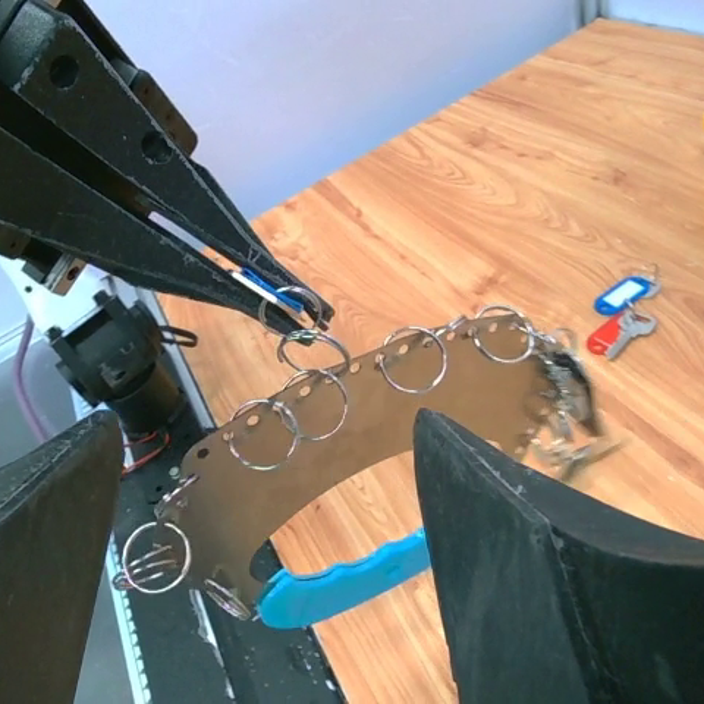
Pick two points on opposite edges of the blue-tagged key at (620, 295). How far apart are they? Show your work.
True size ≈ 5.5 cm
Edges: (594, 308), (655, 279)
Size in pixels = √((655 - 594)² + (308 - 279)²) = 68 px
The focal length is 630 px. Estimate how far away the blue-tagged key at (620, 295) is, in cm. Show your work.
Depth = focal length × true size / size in pixels = 630 × 5.5 / 68 = 51.0 cm
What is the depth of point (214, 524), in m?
0.20
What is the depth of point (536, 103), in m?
0.76
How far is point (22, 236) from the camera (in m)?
0.19
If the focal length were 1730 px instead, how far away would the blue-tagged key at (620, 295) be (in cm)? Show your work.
Depth = focal length × true size / size in pixels = 1730 × 5.5 / 68 = 139.9 cm
